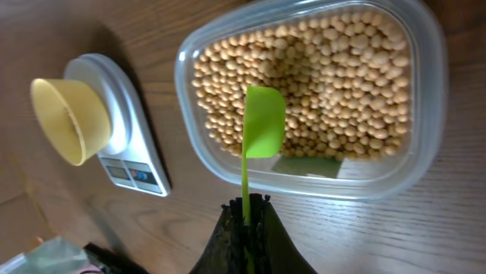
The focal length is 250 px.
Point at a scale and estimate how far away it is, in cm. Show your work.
Position in the image: (129, 157)
Edge pixels: (87, 54), (146, 192)
Size in the image = sqrt((146 - 87)**2 + (192 - 54)**2) = 150 px
Physical size ~ 22.0 cm
Depth = focal length * physical size / size in the image = 250 * 22.0 / 150 = 36.7 cm
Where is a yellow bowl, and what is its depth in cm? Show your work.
Position in the image: (71, 113)
Edge pixels: (47, 79), (97, 151)
Size in the image = sqrt((97 - 47)**2 + (151 - 79)**2) = 88 px
Physical size ~ 10.3 cm
Depth = focal length * physical size / size in the image = 250 * 10.3 / 88 = 29.3 cm
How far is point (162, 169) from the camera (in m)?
0.362
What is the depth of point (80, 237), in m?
0.773
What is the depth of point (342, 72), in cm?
14.9
